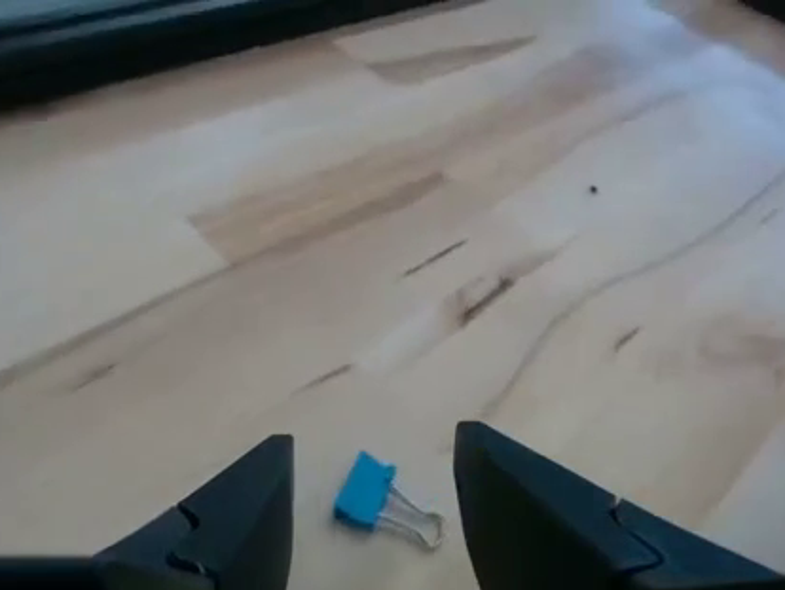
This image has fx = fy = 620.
Under 1.3 cm from my fingertips to the small binder clip? (yes/no)
no

